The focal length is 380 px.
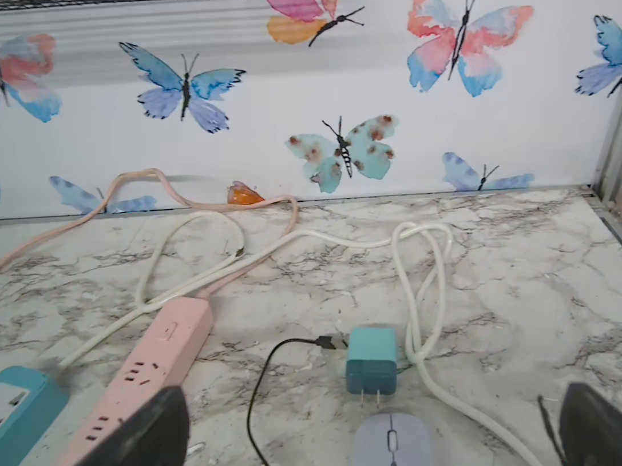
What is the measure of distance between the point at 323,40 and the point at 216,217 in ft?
0.831

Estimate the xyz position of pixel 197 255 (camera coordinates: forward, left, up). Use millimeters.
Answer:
(484, 131, -22)

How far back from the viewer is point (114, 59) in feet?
1.552

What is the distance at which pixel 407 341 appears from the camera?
1.150 ft

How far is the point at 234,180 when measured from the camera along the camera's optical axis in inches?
21.78

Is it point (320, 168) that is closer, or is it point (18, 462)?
point (18, 462)

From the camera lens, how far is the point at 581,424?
0.262 ft

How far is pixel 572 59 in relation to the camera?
415 millimetres

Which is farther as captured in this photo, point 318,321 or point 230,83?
point 230,83

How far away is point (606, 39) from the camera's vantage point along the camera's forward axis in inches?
15.54

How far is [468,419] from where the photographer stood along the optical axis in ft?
0.989

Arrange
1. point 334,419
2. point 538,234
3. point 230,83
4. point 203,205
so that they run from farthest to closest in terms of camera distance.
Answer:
point 203,205 > point 230,83 > point 538,234 > point 334,419

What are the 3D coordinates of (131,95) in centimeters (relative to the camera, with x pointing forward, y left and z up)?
(49.6, 21.9, 16.1)

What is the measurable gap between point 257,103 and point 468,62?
0.267 meters

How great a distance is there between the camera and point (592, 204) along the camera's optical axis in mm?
451

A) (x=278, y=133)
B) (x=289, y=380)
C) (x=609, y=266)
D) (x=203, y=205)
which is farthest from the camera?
(x=203, y=205)

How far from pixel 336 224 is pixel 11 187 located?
18.19 inches

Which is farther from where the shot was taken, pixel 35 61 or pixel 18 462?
pixel 35 61

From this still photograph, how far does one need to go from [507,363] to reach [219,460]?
24.1cm

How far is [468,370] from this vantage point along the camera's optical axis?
32.8cm

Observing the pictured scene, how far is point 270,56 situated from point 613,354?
45.0 cm

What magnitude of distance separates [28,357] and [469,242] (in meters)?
0.456

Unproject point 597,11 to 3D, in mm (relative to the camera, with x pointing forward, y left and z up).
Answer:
(379, -329, 237)
